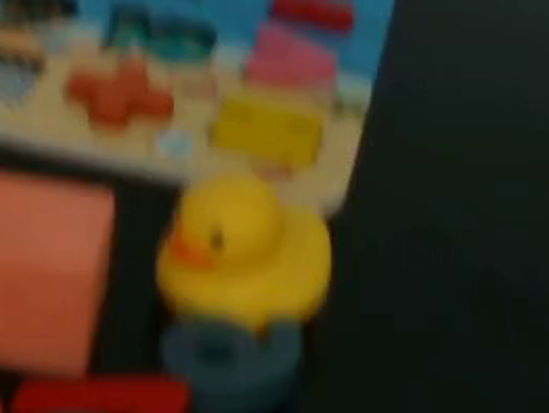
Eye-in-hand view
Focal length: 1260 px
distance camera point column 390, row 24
16.3 in
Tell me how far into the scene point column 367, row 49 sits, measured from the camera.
15.9 in
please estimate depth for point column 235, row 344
10.2 in
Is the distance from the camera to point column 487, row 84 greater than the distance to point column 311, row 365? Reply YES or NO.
YES
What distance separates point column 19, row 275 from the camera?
9.6 in
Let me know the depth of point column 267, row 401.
10.1 in
